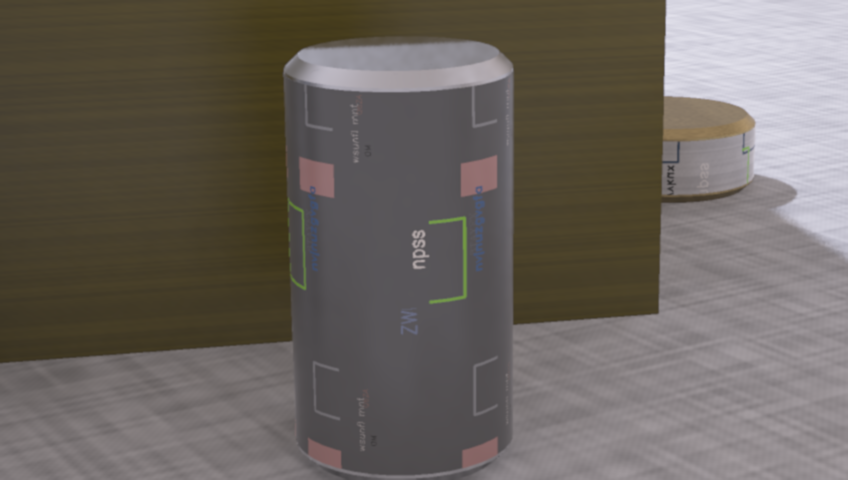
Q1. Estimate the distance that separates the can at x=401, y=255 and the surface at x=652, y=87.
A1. 18.4 cm

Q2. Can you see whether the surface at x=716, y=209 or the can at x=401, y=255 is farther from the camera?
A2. the surface at x=716, y=209

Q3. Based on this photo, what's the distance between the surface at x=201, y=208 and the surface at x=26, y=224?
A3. 6.0 cm

